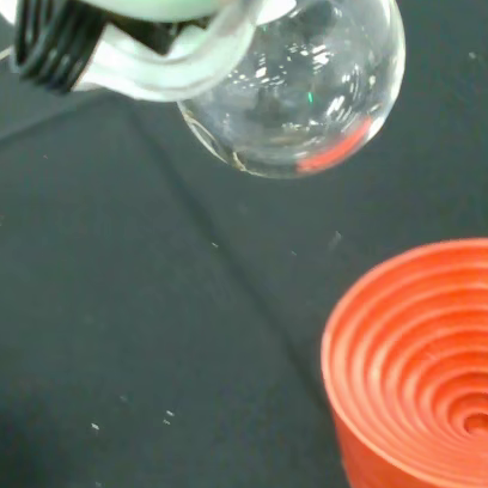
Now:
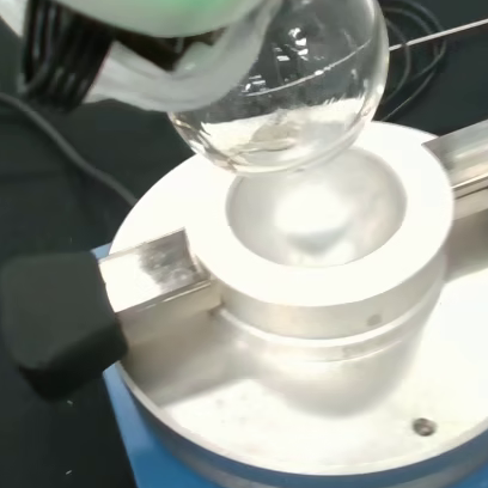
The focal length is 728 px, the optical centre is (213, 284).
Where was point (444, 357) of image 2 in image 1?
out of view
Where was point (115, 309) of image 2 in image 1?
out of view
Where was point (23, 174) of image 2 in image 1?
out of view
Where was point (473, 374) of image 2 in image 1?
out of view
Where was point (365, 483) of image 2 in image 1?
out of view
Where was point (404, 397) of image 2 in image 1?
out of view
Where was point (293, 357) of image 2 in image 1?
out of view
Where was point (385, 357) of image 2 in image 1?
out of view
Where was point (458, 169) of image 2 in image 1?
out of view
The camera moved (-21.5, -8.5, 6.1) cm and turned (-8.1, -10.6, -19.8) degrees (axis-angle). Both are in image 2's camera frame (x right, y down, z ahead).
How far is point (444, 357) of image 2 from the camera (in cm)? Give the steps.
Same point in image 1: out of view, so can't triangulate
Depth by eye ≈ 20.7 cm
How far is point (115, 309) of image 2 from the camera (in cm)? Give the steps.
Same point in image 1: out of view, so can't triangulate
Depth by eye ≈ 20.4 cm
